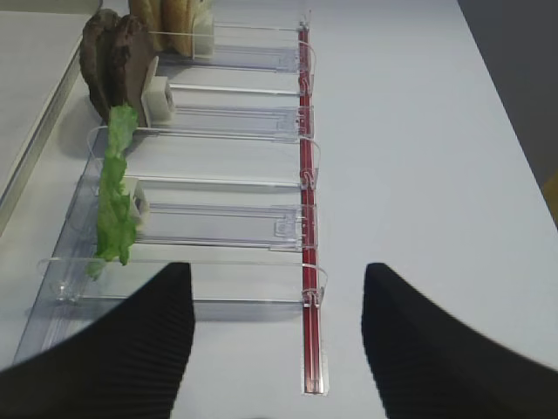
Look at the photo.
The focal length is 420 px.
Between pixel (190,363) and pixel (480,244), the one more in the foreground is pixel (190,363).
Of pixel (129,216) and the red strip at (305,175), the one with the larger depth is the red strip at (305,175).
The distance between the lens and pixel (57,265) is 12.0 in.
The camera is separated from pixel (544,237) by 13.4 in.
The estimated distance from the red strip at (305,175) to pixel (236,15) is 9.9 in.
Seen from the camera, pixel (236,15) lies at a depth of 19.9 in.
